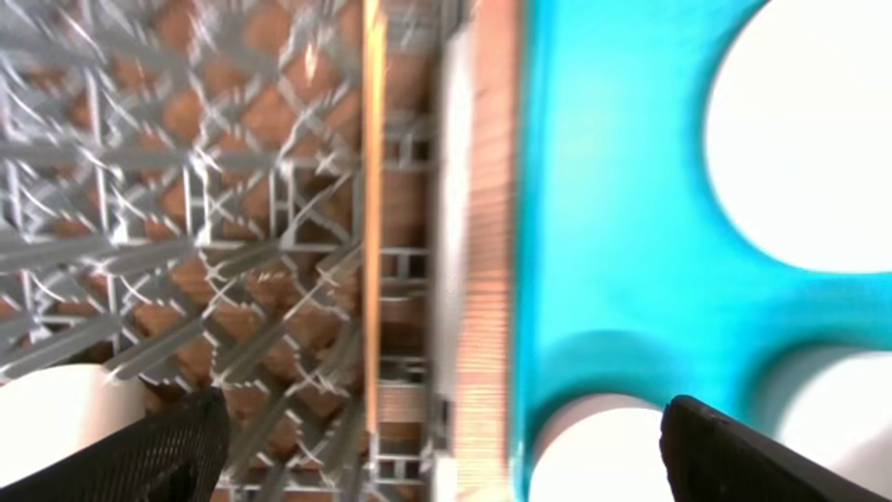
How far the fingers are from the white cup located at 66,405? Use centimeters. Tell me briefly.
About 24.7 centimeters from the white cup located at 66,405.
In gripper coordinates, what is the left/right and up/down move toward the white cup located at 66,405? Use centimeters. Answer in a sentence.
The alignment correction needed for the white cup located at 66,405 in gripper coordinates is 19.9 centimeters left and 10.3 centimeters down.
